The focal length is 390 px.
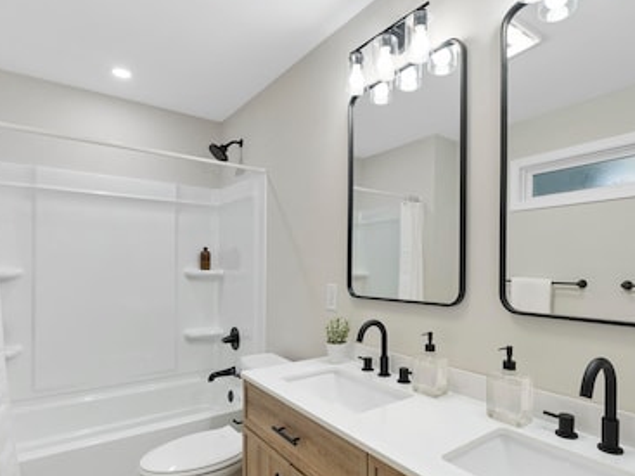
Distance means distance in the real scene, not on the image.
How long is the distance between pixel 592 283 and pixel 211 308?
2778 millimetres

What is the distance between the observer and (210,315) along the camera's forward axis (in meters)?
3.22

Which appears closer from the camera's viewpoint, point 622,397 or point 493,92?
point 622,397

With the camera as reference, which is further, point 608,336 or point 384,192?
point 384,192

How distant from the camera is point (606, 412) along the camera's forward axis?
0.84 metres

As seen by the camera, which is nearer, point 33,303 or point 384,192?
point 384,192

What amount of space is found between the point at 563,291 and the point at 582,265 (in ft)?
0.29

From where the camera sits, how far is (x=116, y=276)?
9.55 feet

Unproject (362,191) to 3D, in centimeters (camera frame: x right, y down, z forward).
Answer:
(22, -20, 180)

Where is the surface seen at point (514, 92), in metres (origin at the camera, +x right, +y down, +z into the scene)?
(0.62, -0.44, 1.21)

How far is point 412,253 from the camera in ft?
5.01

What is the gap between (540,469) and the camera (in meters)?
0.89

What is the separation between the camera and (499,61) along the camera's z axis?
1.27 meters

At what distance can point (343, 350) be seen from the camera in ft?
5.66

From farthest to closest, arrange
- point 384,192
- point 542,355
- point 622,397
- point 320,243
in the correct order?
1. point 320,243
2. point 384,192
3. point 542,355
4. point 622,397

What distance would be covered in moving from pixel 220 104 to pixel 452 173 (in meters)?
2.18

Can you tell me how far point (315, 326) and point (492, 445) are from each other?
1211 millimetres

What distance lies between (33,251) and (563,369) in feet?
9.83

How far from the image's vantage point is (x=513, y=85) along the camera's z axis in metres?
1.22

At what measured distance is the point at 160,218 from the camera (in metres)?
3.11

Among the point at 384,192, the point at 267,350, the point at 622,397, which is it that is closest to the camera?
the point at 622,397

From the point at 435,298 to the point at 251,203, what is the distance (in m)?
1.69

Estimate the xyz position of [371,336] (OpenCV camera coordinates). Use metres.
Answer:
(0.25, 0.44, 1.69)
